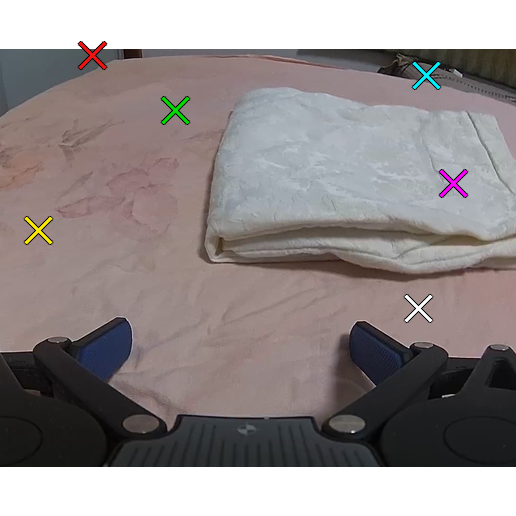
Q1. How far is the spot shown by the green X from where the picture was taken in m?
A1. 0.404 m

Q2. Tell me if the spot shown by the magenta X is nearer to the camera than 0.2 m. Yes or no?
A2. No

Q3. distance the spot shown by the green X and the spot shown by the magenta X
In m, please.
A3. 0.333 m

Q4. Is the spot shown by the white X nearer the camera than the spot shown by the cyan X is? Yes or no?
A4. Yes

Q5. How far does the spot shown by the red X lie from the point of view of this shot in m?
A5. 1.104 m

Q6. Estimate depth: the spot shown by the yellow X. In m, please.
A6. 0.202 m

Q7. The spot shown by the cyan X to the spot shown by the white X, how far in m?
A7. 1.175 m

